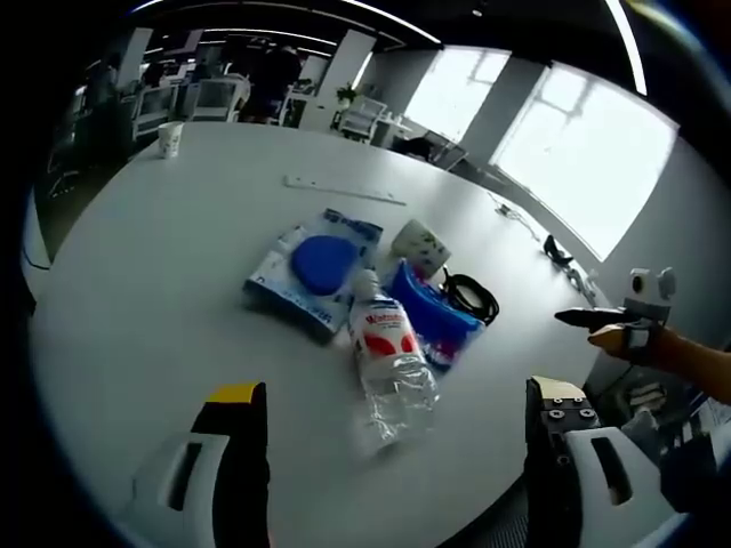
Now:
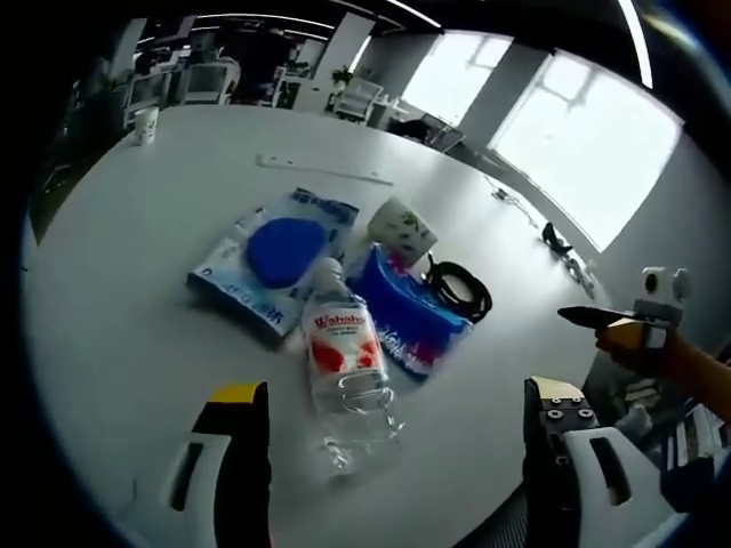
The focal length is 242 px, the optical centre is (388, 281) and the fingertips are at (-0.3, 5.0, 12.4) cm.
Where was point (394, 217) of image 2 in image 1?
[415, 236]
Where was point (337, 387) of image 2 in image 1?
[388, 368]
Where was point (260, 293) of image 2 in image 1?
[309, 299]
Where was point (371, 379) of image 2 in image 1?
[414, 362]
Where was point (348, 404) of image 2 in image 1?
[395, 385]
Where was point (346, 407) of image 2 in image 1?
[394, 387]
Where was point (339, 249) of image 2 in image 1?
[370, 263]
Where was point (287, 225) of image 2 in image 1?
[323, 241]
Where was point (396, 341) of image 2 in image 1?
[423, 340]
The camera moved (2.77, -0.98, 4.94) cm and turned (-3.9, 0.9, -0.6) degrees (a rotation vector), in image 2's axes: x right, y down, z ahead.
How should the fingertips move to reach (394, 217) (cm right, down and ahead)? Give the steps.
In image 1: (415, 236)
Lens distortion: small
Without the rotation = (415, 236) rotated by (3.9, -0.9, 0.6) degrees = (412, 219)
Parallax in x = 412 - 394 = 18 px
Pixels from centre = 412 - 388 = 24 px
Depth = (focal length * move right - pixels from centre * move ahead) / parallax = (242 * 2.77 - 24 * 4.94) / 18 = (670.34 - 118.56) / 18 = 551.78 / 18 = 30.7 cm
Right of the camera ~ 0.7 cm
Down from the camera ~ -8.3 cm
Offset = (right, down, depth) - fingertips = (0.7, -8.3, 30.7) - (-0.3, 5.0, 12.4) = (1.0, -13.3, 18.3) cm
Between the fingers? no
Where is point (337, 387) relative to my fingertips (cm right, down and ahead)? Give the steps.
In image 1: (388, 368)
Lens distortion: too large to triangulate
Estimated depth ~ 13.8 cm
Right of the camera ~ -3.2 cm
Down from the camera ~ 6.6 cm
Offset = (right, down, depth) - fingertips = (-3.2, 6.6, 13.8) - (-0.3, 5.0, 12.4) = (-2.9, 1.6, 1.4) cm
Between the fingers? maybe
